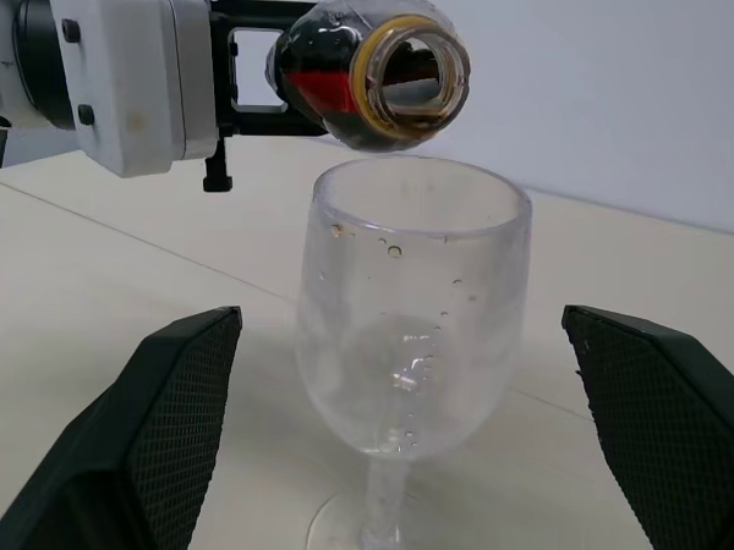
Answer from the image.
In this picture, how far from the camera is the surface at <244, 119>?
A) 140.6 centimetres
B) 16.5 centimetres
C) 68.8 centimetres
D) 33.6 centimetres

B

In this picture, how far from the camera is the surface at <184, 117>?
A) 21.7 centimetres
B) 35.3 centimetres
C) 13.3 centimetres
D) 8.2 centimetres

C

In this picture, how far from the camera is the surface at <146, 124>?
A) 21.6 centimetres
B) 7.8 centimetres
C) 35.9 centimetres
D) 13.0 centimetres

D

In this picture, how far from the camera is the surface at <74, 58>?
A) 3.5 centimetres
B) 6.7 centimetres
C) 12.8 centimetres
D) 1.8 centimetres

C

